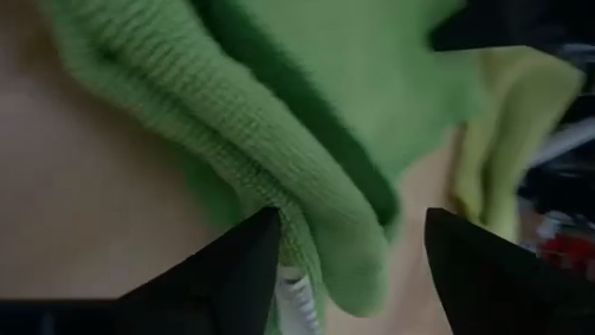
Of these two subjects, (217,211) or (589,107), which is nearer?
(217,211)

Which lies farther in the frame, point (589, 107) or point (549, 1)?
point (589, 107)

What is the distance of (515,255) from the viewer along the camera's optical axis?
7.2 centimetres

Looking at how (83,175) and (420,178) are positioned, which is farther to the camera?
(420,178)

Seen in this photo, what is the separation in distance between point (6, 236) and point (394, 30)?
0.518ft

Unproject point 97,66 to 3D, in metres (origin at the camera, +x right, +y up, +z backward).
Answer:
(-0.045, 0.023, -0.088)

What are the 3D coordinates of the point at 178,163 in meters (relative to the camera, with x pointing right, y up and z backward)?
(-0.035, 0.001, -0.115)

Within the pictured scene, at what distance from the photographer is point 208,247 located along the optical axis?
0.077 meters

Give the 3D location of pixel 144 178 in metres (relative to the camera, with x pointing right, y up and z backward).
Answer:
(-0.042, -0.003, -0.109)

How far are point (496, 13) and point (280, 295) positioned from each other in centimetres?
16.1

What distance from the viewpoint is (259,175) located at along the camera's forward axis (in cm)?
10.9

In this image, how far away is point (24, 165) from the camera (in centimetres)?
8.7

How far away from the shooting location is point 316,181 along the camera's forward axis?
108mm

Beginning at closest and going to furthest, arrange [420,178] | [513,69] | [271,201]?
[271,201] < [420,178] < [513,69]

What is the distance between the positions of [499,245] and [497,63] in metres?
0.273

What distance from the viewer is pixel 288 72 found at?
0.122m

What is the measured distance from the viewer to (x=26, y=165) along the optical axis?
3.44 inches

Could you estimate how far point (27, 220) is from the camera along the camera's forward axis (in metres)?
0.089

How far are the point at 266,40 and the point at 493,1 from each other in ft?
0.411

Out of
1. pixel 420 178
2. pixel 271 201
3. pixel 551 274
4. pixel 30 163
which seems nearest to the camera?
pixel 551 274

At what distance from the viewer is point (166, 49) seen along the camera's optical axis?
86 millimetres

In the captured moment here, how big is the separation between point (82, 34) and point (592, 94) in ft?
2.136

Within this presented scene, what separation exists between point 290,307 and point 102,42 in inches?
3.73
